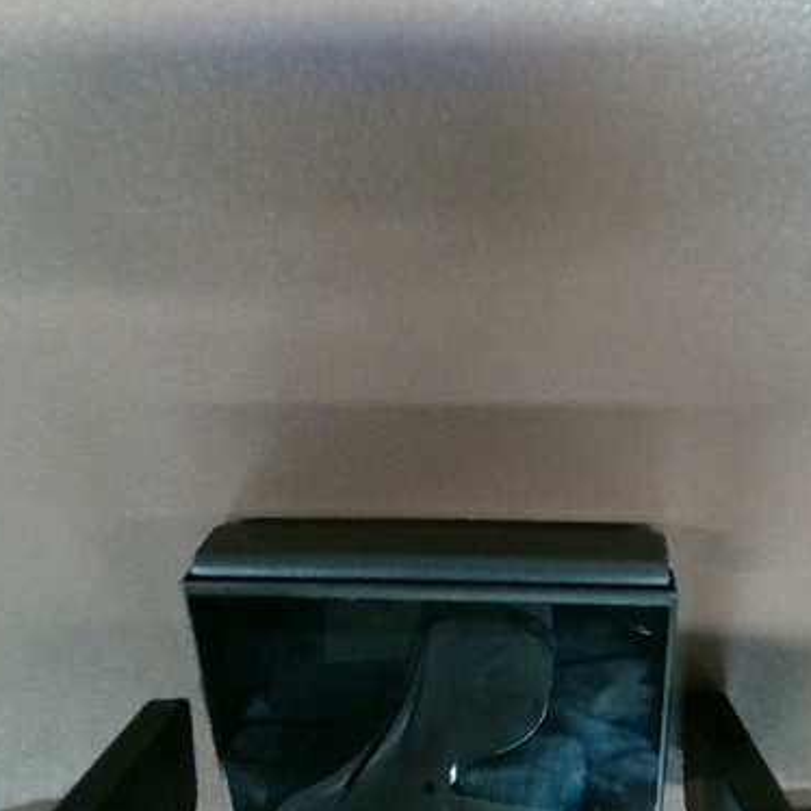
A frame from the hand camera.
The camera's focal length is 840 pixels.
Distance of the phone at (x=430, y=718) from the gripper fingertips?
3.7 cm
